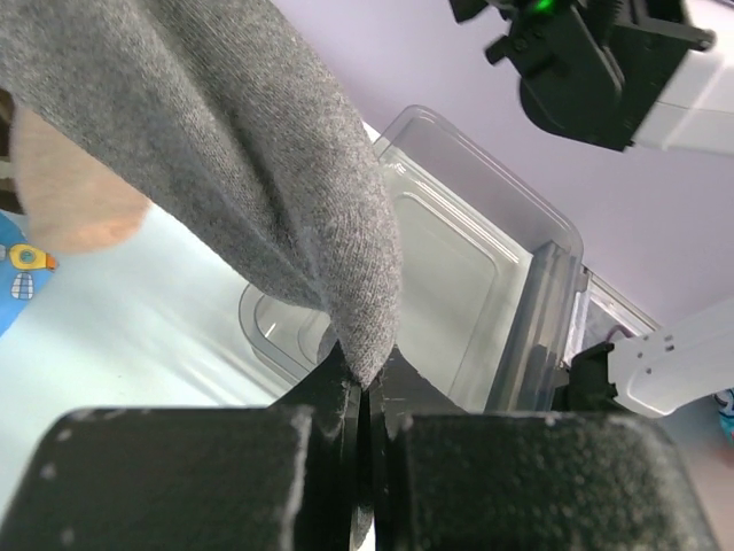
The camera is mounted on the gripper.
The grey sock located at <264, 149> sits 11.1cm from the camera.
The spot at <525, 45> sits 21.5cm from the camera.
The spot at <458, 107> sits 64.5cm from the camera.
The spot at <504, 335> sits 59.5cm from the camera.
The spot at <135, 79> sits 11.0cm from the camera.
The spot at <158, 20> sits 10.5cm from the camera.
